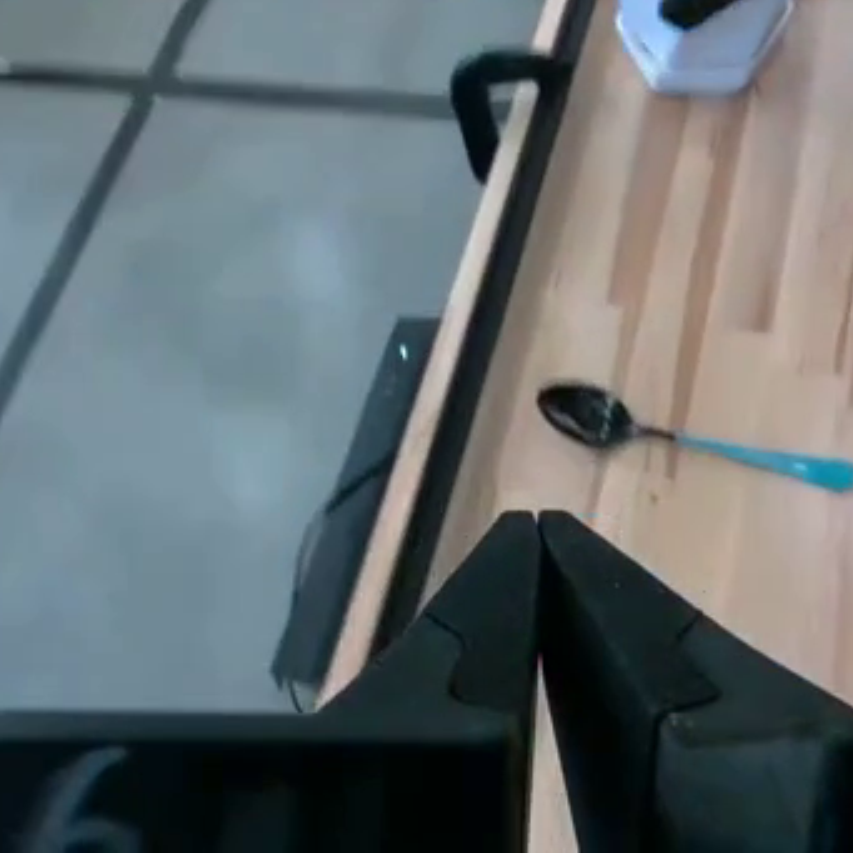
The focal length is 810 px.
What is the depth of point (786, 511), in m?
0.500
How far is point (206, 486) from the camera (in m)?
1.579
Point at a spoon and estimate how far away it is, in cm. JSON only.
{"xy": [589, 413], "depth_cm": 54.5}
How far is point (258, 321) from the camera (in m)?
1.702
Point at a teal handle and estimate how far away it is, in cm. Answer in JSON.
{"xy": [826, 474], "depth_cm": 50.1}
